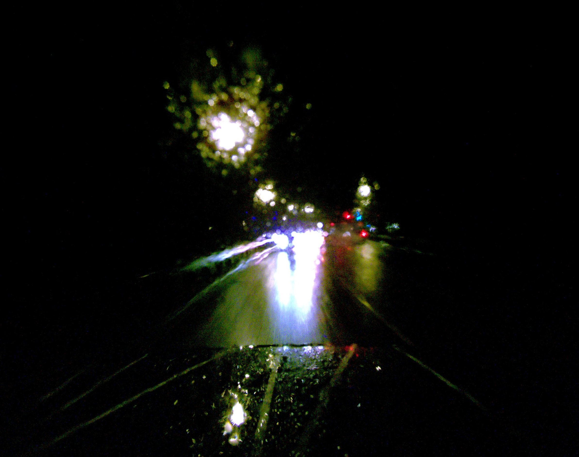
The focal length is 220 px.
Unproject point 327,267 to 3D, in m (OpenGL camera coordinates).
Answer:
(1.65, -1.70, -9.66)

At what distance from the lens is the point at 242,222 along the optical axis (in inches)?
1151

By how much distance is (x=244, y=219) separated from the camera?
28984 millimetres

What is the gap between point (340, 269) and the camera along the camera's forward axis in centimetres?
920

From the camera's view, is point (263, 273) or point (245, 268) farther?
point (245, 268)

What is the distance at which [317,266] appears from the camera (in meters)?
9.83

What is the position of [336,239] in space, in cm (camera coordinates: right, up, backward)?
(393, -88, -1849)

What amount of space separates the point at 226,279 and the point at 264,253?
850 centimetres

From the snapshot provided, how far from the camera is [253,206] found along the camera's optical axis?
233ft

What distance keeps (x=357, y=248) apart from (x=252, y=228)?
49.7 ft

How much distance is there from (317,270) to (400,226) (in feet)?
129

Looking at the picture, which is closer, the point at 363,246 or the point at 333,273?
the point at 333,273

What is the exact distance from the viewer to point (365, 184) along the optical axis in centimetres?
5682

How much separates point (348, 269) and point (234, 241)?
13582mm

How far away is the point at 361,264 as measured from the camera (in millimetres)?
10206

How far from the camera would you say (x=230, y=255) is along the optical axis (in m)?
10.3

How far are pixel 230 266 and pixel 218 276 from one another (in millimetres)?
2010

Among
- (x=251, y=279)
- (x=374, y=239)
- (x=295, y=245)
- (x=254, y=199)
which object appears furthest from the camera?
(x=254, y=199)

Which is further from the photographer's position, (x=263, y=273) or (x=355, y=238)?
(x=355, y=238)

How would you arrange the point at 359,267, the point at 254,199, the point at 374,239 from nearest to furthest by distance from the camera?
the point at 359,267 → the point at 374,239 → the point at 254,199

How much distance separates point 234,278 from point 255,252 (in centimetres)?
839

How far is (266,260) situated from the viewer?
12.7 m

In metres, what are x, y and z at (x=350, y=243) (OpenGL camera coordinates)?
(6.30, -1.54, -23.27)
